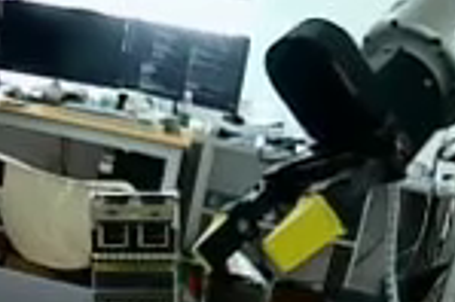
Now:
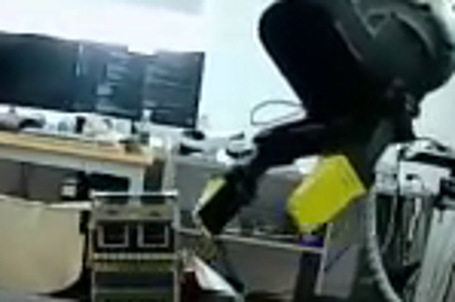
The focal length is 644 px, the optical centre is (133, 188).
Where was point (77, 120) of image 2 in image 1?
[120, 97]
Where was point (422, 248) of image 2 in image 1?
[453, 250]
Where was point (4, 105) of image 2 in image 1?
[48, 77]
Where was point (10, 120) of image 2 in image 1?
[53, 93]
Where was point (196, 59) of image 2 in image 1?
[242, 44]
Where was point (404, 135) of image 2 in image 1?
[402, 164]
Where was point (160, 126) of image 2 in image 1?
[201, 108]
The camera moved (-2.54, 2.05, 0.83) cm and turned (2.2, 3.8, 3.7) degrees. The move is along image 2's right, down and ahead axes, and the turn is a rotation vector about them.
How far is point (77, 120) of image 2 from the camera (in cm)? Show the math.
Match in image 1: (120, 97)
Lens distortion: small
With the camera's turn undone = (120, 97) rotated by (-2.2, -3.8, -3.7) degrees = (72, 124)
Shift in x = 72 - 77 = -5 px, too small to triangulate
Estimated depth ≈ 291.7 cm
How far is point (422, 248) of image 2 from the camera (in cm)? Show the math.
Match in image 1: (453, 250)
Lens distortion: too large to triangulate
Estimated depth ≈ 257.7 cm
